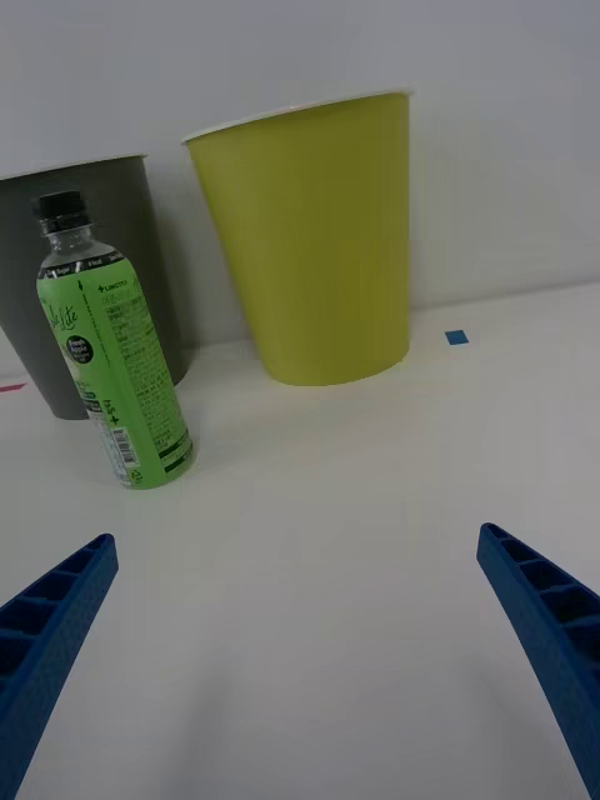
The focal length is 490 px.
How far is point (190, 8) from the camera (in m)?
0.478
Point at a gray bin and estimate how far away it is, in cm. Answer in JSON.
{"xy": [133, 219], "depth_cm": 45.8}
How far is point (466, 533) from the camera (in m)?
0.272
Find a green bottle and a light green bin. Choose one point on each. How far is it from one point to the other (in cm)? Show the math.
Green bottle: at (111, 364), depth ≈ 32.2 cm
Light green bin: at (313, 238), depth ≈ 40.2 cm
Gap in the image plane ≈ 17.4 cm
Depth gap = 40.2 - 32.2 = 8.0 cm
Total distance = √(gap in the image plane² + depth gap²) = √(17.4² + 8.0²) = 19.2 cm
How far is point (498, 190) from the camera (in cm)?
54.6
